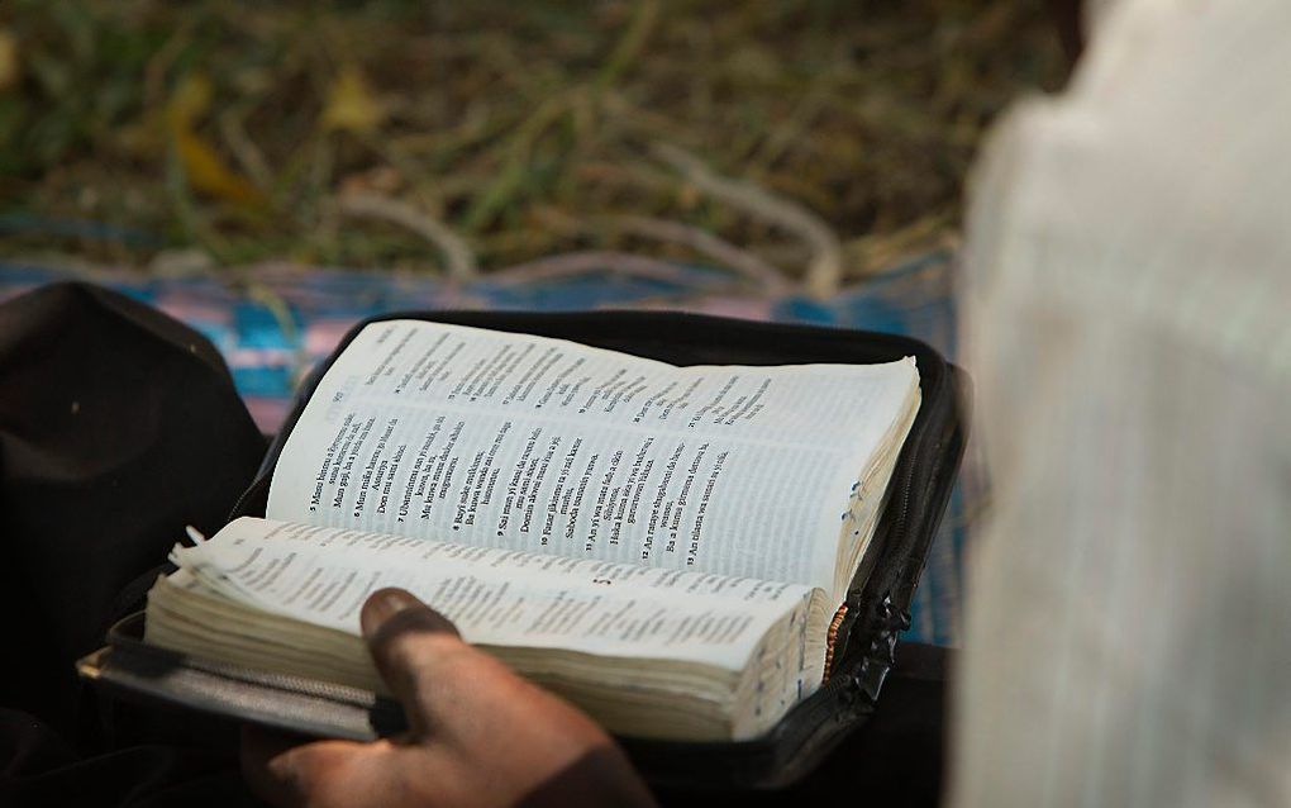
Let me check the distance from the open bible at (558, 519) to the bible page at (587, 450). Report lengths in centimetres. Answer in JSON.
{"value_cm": 2.5}

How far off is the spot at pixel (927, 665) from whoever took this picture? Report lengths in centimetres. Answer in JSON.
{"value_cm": 69.2}

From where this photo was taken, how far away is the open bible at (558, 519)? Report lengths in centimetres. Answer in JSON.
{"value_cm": 68.1}

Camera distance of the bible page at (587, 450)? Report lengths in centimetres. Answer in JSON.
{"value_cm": 69.5}

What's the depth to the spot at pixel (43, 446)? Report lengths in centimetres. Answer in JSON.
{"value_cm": 74.1}

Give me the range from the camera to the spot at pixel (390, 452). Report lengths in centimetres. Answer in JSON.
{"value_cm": 70.2}

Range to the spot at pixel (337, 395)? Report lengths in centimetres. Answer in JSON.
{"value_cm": 72.7}

